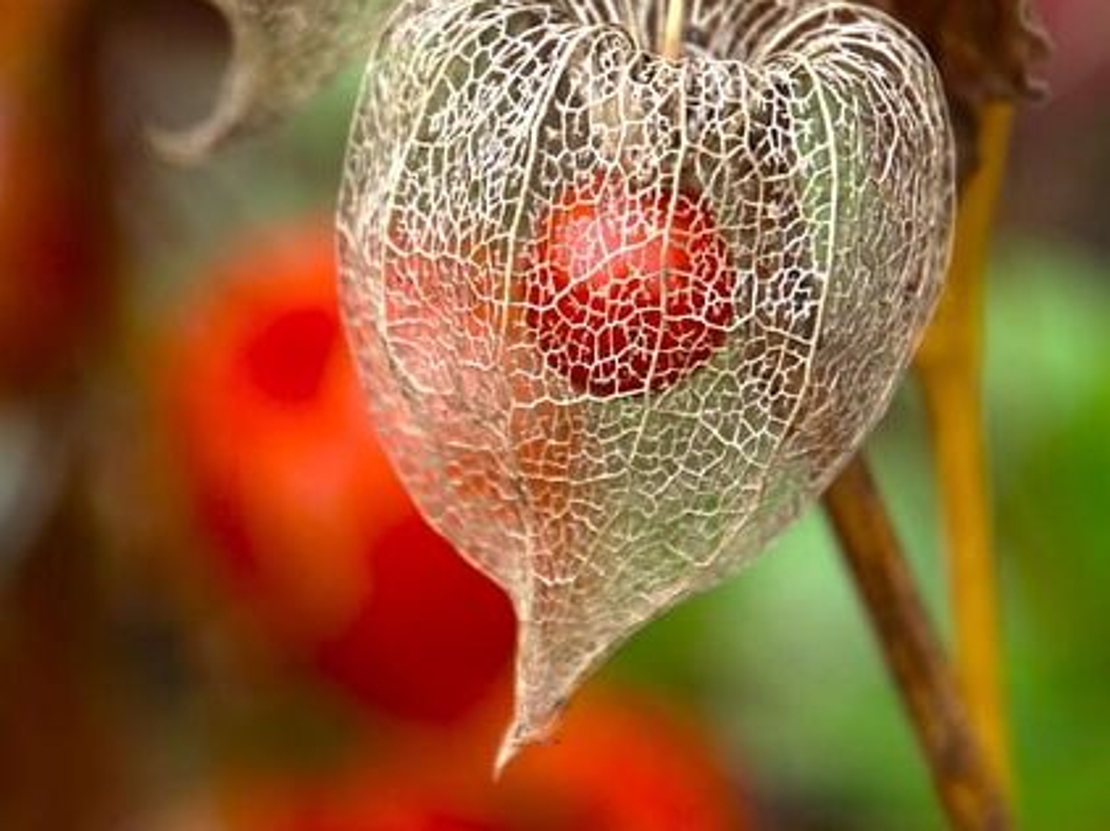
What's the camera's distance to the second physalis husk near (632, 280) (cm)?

23.9

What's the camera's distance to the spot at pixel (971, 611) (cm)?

28.9

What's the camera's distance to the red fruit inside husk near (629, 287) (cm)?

24.0

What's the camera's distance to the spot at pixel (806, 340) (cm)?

24.5

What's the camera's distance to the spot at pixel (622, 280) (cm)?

24.0

